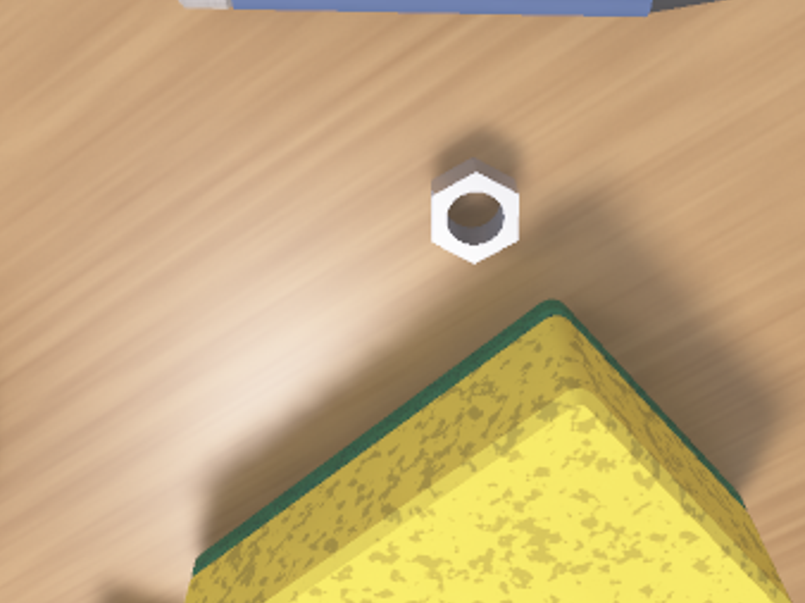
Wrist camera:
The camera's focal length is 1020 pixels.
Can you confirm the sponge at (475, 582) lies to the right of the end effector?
Yes
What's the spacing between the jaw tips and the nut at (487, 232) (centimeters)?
Approx. 11.0 centimeters
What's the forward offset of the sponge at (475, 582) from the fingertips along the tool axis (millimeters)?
Approx. 74 millimeters
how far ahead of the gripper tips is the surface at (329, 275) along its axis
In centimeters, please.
Approx. 11.1 centimeters
